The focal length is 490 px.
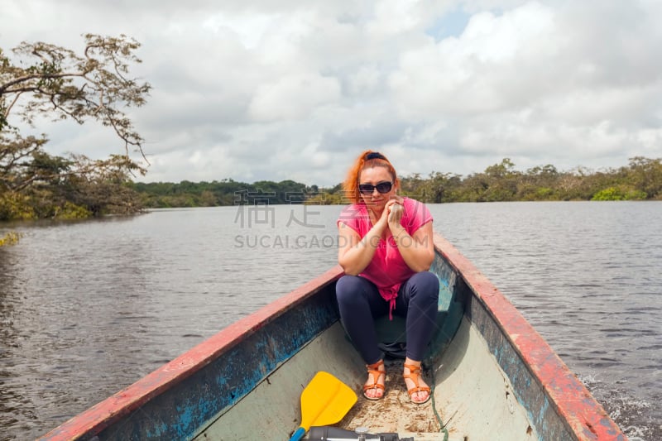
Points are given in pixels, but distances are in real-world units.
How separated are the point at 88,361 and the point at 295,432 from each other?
16.7 feet

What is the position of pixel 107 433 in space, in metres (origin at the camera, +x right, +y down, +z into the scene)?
(-0.72, 0.69, 1.58)

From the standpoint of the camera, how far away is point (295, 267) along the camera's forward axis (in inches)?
612

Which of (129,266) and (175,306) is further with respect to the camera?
(129,266)

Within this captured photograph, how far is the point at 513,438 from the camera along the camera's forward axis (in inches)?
78.5

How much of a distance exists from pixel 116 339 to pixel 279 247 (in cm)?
1508

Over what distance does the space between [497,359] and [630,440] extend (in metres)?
2.24

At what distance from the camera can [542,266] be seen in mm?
13336

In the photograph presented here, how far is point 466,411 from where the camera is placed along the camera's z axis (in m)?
2.48

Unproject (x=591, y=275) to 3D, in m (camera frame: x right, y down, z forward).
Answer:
(6.31, 1.32, 11.83)

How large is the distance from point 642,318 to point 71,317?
9758mm

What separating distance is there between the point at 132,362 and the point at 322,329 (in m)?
4.15

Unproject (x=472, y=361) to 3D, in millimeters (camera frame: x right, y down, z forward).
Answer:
(807, 810, 2791)

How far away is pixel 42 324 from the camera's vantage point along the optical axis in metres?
8.45

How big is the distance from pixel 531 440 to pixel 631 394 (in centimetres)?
372

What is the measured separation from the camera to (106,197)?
60.8 meters

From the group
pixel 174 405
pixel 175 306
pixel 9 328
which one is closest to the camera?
pixel 174 405

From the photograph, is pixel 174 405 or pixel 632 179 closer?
pixel 174 405

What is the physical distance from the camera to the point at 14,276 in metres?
14.2

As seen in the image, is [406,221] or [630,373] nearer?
[406,221]

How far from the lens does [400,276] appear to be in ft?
9.71

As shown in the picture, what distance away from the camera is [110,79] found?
37.0ft

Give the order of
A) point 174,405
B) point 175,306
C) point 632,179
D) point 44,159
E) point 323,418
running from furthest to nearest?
point 632,179 → point 44,159 → point 175,306 → point 323,418 → point 174,405
